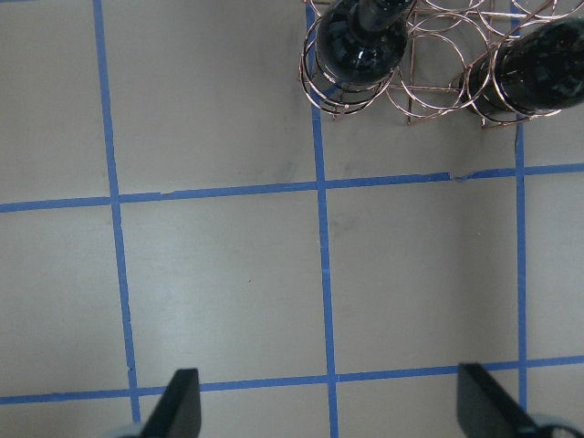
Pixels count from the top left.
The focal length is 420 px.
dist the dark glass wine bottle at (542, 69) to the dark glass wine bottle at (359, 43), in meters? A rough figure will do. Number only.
0.15
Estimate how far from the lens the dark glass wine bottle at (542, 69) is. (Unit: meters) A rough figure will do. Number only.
0.34
